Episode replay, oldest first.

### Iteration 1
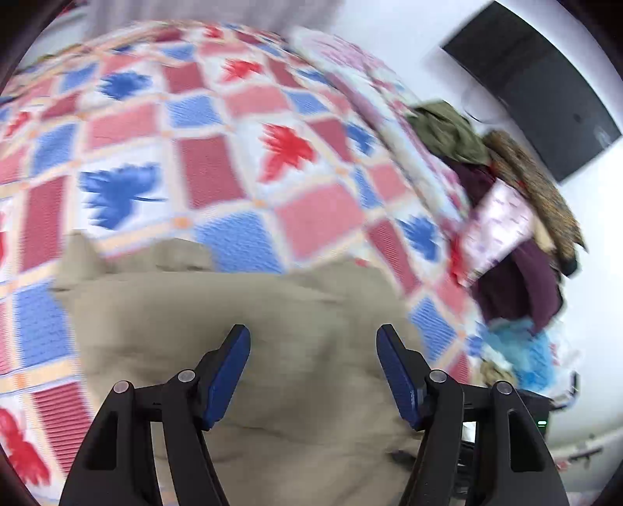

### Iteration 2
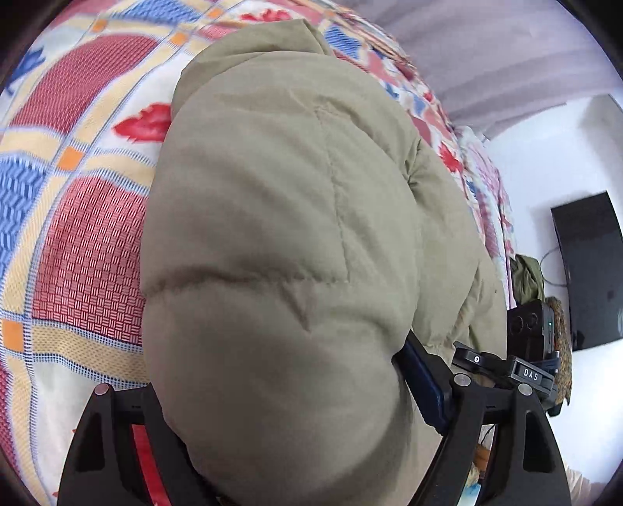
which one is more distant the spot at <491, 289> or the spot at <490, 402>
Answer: spot at <491, 289>
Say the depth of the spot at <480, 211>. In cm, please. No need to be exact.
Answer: 78
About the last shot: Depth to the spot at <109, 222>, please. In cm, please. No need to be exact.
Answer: 11
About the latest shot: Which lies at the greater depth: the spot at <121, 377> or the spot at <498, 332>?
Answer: spot at <498, 332>
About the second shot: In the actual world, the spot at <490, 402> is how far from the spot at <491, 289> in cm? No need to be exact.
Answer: 12
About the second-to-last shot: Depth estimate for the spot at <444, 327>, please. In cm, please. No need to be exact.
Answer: 40
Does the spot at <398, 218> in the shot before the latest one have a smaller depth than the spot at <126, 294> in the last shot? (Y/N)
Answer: N
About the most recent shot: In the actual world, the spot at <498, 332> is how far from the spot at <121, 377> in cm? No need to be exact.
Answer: 25
